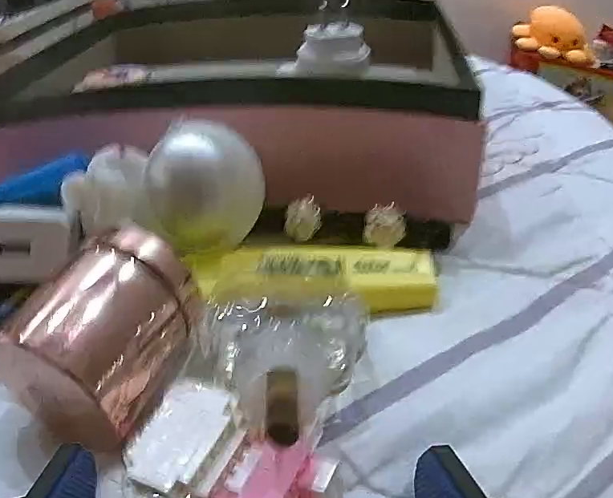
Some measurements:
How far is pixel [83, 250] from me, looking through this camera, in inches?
Roughly 5.2 inches from the viewpoint.
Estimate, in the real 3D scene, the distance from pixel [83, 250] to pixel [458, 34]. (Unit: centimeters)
They're about 131.9 centimeters apart.
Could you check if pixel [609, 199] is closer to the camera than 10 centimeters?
No
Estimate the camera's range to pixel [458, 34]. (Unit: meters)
I'd estimate 1.212 meters.
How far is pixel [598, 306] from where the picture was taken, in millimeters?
Depth: 159 millimeters.
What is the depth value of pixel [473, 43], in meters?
I'd say 1.217 meters.
